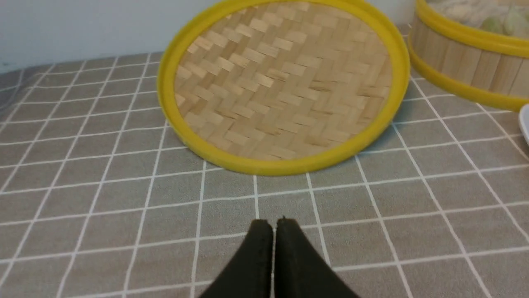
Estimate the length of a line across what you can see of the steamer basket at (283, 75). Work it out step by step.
Actual size ≈ 24.8 cm
Edge pixels: (158, 87), (406, 87)
Apparent size = 406 - 158 = 248 px
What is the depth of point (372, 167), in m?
0.33
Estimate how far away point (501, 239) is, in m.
0.27
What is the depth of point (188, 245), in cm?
28.2
